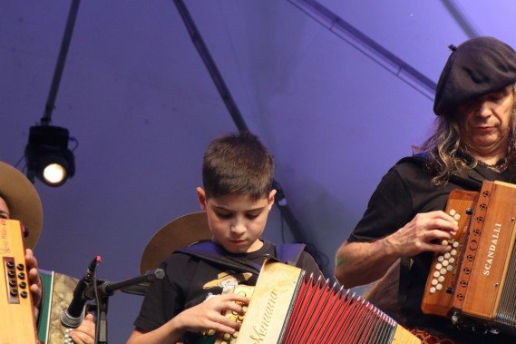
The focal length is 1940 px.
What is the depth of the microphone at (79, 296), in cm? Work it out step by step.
Opposite edges: (100, 257), (65, 327)
Actual size across the view: about 22.5 cm
Size in pixels = sqrt((100 - 65)^2 + (327 - 257)^2) = 78 px
Depth = focal length * actual size / size in pixels = 1940 * 22.5 / 78 = 559.6 cm
